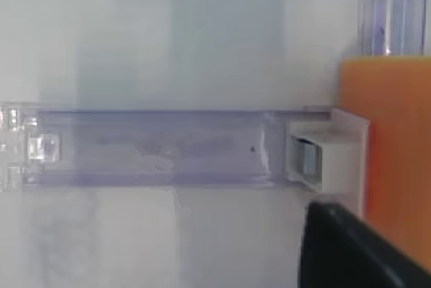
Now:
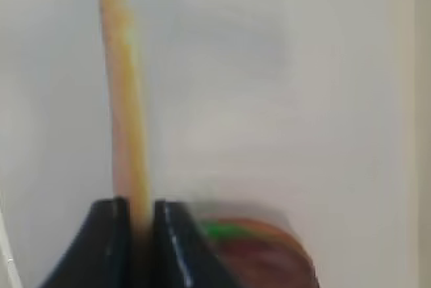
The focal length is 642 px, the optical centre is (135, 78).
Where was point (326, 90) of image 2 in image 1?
out of view
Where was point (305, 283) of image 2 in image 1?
out of view
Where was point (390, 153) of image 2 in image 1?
out of view
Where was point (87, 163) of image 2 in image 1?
out of view
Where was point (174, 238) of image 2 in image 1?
on the gripper
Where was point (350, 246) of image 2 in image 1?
out of view
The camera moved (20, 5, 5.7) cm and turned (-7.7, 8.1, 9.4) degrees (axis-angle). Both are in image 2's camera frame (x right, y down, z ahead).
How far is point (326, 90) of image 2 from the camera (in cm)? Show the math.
Same point in image 1: out of view, so can't triangulate
Depth by eye ≈ 31.5 cm
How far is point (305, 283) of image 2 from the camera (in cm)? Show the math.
Same point in image 1: out of view, so can't triangulate
Depth by eye ≈ 29.3 cm
